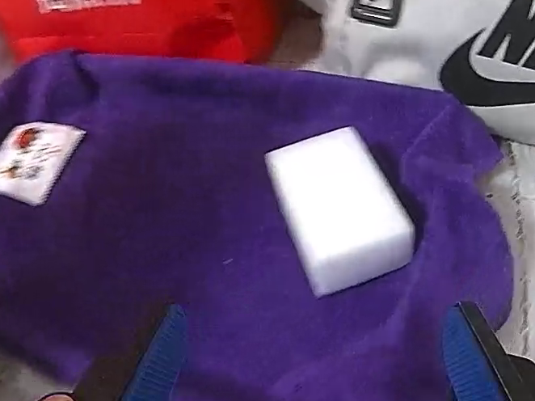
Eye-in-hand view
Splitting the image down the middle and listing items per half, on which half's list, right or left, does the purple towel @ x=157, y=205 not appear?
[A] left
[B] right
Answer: [B]
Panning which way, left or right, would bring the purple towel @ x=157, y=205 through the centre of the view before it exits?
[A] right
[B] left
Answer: [B]
